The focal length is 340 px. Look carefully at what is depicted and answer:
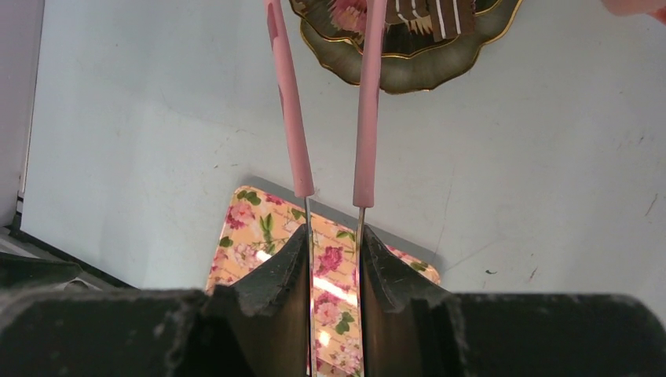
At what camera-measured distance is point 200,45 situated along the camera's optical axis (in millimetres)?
460

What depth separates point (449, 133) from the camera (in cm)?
39.8

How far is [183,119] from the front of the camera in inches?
19.04

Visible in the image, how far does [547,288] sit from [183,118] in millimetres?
525

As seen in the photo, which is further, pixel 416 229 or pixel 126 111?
pixel 126 111

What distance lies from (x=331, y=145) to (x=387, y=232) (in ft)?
0.437

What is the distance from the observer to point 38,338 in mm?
32

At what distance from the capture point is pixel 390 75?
378mm

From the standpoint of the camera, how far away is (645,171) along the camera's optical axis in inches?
13.96

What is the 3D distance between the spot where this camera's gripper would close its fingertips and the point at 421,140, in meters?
0.288

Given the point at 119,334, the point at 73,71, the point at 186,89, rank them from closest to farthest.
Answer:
the point at 119,334, the point at 186,89, the point at 73,71

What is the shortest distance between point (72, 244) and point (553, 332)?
72.3 cm

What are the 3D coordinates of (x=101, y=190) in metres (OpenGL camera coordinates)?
(-0.378, -0.002, -0.540)

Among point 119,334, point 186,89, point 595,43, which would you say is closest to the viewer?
point 119,334

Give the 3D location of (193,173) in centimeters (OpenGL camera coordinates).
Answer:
(-20.8, 2.2, -49.2)

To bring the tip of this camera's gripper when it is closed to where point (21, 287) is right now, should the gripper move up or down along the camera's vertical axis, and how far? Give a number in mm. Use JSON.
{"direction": "down", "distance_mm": 64}

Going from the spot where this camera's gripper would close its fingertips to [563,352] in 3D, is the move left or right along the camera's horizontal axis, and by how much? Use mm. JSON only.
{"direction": "right", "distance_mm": 21}

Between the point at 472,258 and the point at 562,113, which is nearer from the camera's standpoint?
the point at 562,113

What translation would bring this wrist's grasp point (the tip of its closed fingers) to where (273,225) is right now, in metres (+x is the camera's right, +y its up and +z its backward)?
(-0.085, -0.033, -0.319)

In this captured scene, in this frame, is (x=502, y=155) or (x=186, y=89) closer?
(x=502, y=155)

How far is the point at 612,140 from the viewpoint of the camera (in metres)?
0.358

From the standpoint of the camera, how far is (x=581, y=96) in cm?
35.9

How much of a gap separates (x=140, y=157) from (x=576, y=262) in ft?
1.979

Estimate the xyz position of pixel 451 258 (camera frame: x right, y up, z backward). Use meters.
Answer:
(0.143, -0.086, -0.419)

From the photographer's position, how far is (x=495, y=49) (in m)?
0.373

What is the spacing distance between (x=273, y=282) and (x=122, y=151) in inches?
21.40

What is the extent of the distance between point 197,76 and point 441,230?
38.7 cm
